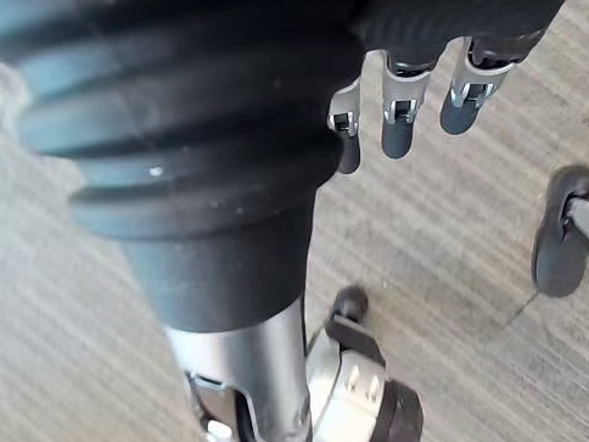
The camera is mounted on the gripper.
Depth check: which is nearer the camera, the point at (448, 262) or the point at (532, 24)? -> point at (532, 24)
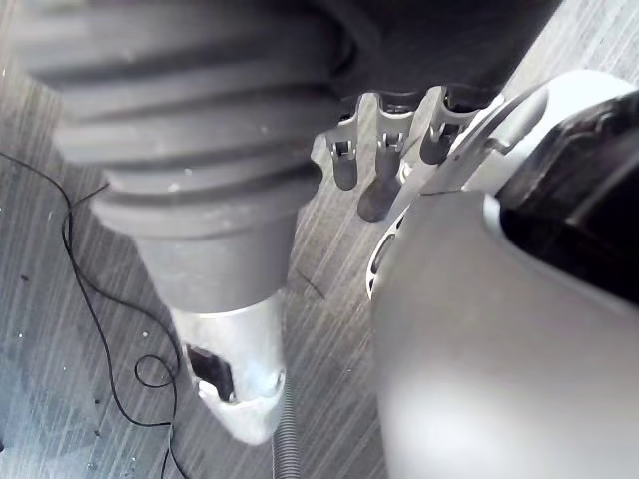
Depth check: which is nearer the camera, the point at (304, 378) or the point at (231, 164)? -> point at (231, 164)
